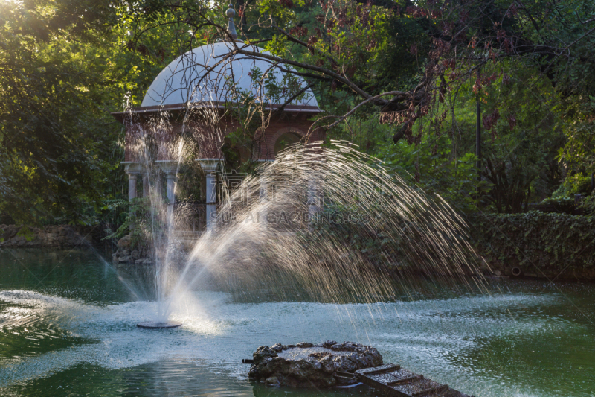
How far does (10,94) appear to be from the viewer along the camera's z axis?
10609mm

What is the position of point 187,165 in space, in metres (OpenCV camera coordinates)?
(-5.19, -1.55, 24.56)

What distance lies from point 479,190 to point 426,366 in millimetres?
12766

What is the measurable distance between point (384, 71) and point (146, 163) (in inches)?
574

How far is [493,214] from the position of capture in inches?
658

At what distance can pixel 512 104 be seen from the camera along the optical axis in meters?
12.1

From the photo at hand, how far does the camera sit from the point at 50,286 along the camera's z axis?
1473cm

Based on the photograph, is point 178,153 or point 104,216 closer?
point 178,153

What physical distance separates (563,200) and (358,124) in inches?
389

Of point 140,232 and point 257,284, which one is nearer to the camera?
point 257,284

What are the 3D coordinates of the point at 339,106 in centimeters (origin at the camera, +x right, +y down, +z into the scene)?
(106, -232, 1309)

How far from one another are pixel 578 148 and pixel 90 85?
11587mm

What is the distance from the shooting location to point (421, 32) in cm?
1002

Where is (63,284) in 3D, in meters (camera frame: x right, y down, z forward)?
(-6.78, 2.50, 15.05)

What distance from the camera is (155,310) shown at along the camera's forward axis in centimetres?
1030

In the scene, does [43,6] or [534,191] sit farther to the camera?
[534,191]

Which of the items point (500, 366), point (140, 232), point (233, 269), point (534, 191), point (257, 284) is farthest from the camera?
point (534, 191)

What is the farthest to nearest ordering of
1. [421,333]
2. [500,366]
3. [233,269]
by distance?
[233,269] > [421,333] > [500,366]

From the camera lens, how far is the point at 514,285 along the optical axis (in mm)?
14008

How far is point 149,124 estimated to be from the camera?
23.4m

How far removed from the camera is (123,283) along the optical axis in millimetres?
15320

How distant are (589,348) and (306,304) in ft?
17.5

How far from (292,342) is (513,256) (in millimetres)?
10778
